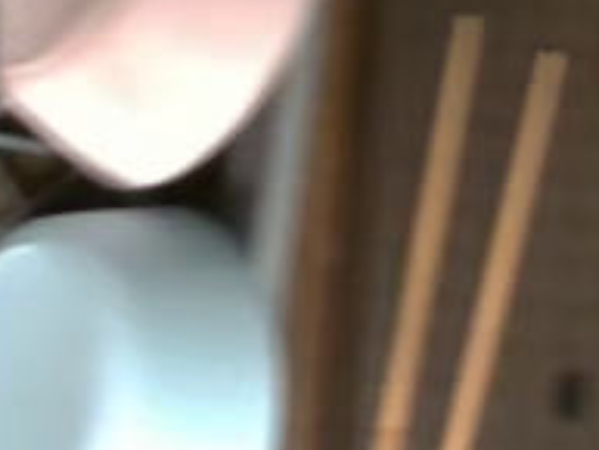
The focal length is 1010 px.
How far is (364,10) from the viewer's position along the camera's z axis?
0.402 meters

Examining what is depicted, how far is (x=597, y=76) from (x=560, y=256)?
76 mm

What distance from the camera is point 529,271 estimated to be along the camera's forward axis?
409 millimetres

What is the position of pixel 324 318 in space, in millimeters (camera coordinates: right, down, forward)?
(9, 35, 392)

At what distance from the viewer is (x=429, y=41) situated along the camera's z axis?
40.6 cm

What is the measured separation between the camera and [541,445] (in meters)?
0.406

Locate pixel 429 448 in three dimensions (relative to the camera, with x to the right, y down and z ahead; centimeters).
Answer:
(4.9, 8.5, 39.7)

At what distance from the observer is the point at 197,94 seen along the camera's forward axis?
0.906 ft

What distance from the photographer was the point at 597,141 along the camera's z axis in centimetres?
41.7

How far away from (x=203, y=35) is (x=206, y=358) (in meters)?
0.087

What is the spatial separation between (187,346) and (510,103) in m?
0.199

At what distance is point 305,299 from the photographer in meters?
0.391

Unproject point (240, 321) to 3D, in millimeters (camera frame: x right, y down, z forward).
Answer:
(-17, 26, 281)

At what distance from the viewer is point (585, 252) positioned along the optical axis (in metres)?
0.414

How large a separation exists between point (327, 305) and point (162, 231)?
0.114m

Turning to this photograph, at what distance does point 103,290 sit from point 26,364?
0.037 m

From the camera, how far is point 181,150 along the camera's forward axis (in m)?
0.284
